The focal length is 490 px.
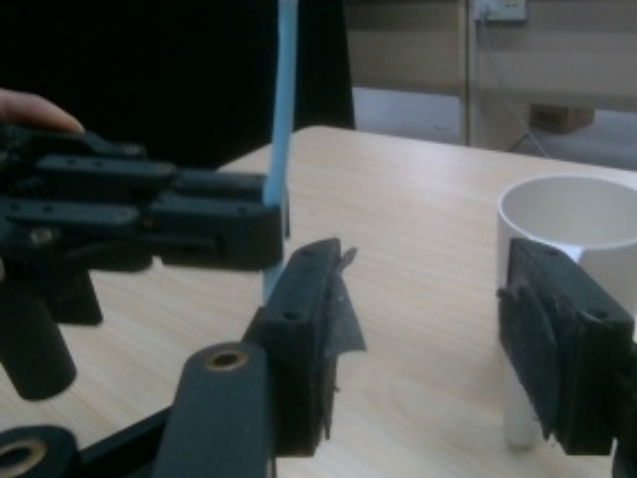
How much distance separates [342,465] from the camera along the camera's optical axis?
24.0cm

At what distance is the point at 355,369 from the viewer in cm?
29.2

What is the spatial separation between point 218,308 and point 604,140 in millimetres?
2199

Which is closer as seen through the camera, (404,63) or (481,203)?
(481,203)

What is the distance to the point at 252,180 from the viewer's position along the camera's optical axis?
0.174 meters

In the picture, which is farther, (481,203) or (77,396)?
(481,203)

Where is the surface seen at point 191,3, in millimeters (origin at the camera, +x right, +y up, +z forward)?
(-319, 604, 1302)

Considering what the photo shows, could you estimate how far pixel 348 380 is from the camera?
0.938 ft

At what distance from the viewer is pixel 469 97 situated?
1.747 m

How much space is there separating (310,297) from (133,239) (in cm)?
9.8

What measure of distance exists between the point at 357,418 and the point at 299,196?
284 mm

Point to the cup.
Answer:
(577, 234)

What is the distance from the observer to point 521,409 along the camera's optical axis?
0.690ft

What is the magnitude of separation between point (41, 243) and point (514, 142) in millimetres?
2206

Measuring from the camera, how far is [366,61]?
6.528 ft

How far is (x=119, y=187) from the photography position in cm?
18.3

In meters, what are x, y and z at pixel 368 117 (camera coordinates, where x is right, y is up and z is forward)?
(0.288, 0.673, 2.703)

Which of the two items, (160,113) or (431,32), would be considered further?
(431,32)
